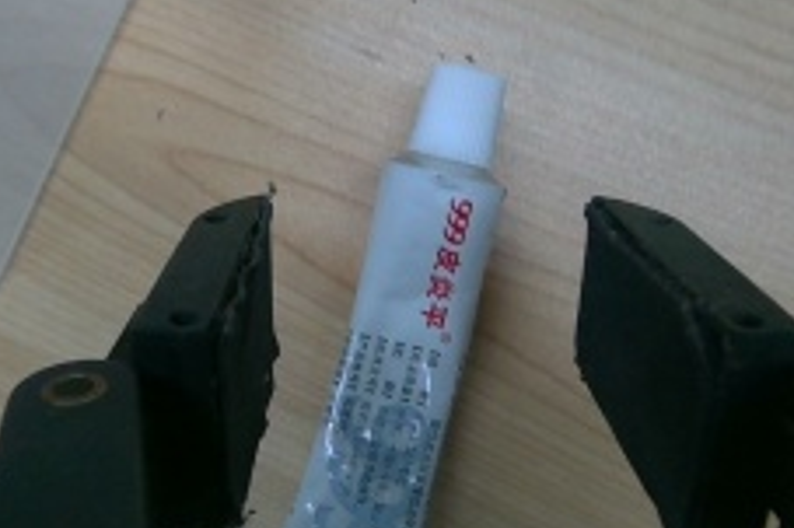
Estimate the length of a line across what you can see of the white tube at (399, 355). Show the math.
Physical size ≈ 2.0 cm
Opposite edges: (349, 341), (460, 373)
Size in the image = √((460 - 349)² + (373 - 341)²) = 116 px
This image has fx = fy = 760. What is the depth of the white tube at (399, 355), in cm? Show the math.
Depth = focal length · physical size / size in the image = 760 · 2.0 / 116 = 13.1 cm
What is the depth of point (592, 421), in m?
0.141
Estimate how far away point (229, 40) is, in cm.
15.0
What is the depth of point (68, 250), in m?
0.152
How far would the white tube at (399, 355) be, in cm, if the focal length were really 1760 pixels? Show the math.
Depth = focal length · physical size / size in the image = 1760 · 2.0 / 116 = 30.3 cm
